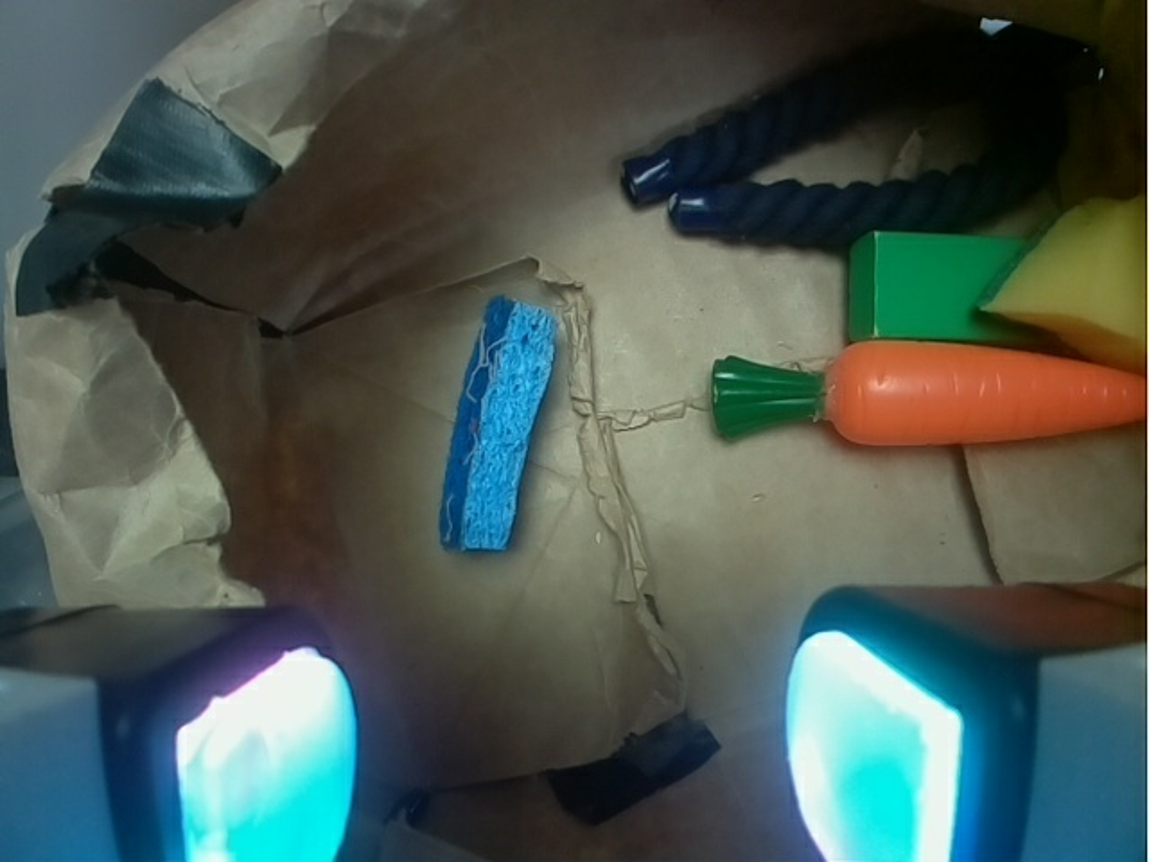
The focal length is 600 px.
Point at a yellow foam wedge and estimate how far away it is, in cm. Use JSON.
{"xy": [1087, 270], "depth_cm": 13.0}
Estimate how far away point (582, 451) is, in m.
0.182
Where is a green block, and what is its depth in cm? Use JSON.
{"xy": [925, 290], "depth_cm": 15.5}
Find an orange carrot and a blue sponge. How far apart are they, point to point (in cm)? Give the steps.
Orange carrot: pixel (979, 394), depth ≈ 14.9 cm
Blue sponge: pixel (498, 426), depth ≈ 16.0 cm
Difference in the image plane ≈ 12.7 cm
Depth difference = 16.0 - 14.9 = 1.1 cm
Straight-line distance = sqrt(difference in the image plane^2 + depth difference^2) = sqrt(12.7^2 + 1.1^2) = 12.7 cm
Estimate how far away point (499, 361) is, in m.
0.161
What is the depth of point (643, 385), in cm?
18.4
